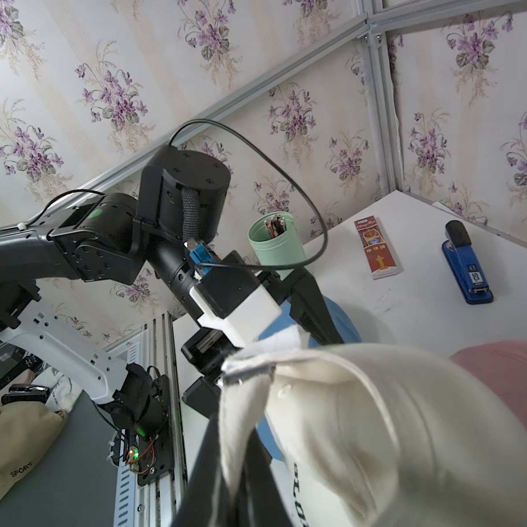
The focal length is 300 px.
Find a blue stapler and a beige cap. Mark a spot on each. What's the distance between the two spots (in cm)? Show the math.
Blue stapler: at (465, 265), depth ~ 50.9 cm
Beige cap: at (2, 456), depth ~ 62.5 cm
Gap across the image ~ 96.5 cm
Depth gap = 62.5 - 50.9 = 11.6 cm
Distance = sqrt(gap across the image**2 + depth gap**2) = sqrt(96.5**2 + 11.6**2) = 97.2 cm
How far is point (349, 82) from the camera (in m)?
0.70
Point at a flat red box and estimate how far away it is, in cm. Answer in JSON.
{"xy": [376, 247], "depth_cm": 66.9}
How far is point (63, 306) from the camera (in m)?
0.80
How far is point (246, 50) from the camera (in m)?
0.63
